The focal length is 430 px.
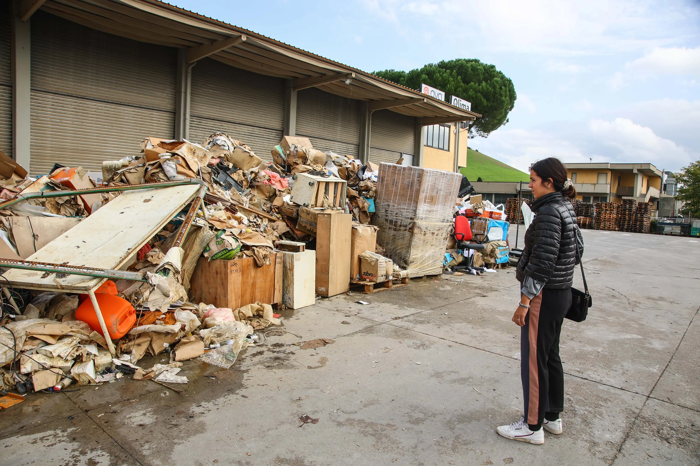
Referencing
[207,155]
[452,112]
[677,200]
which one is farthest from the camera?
[677,200]

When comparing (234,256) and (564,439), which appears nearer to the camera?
(564,439)

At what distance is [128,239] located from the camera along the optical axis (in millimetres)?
3996

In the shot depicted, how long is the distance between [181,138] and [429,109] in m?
8.84

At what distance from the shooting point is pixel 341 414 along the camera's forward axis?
304cm

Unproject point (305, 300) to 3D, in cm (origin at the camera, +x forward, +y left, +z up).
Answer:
(569, 58, -89)

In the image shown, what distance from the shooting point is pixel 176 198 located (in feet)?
15.2

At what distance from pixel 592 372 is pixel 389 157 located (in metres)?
12.7

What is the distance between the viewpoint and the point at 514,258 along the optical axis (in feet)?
34.7

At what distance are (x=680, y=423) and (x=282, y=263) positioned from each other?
4121mm

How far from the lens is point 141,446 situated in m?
2.55

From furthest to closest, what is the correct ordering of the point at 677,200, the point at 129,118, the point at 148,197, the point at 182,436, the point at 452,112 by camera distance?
1. the point at 677,200
2. the point at 452,112
3. the point at 129,118
4. the point at 148,197
5. the point at 182,436

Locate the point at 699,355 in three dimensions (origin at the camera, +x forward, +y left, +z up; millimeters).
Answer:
(4527, -3651, -1278)

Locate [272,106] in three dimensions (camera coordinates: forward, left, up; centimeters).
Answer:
(1168, 208, 341)

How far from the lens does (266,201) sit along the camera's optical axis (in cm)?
743

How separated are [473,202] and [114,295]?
29.4 feet

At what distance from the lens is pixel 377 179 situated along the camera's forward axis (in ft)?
26.0

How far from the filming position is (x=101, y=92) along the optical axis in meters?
8.53

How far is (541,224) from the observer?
8.71 feet

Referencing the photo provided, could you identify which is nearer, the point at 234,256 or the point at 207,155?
the point at 234,256

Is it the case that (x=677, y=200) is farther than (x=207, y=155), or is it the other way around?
(x=677, y=200)

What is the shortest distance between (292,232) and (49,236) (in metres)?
3.29

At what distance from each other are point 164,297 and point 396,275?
3.91 meters
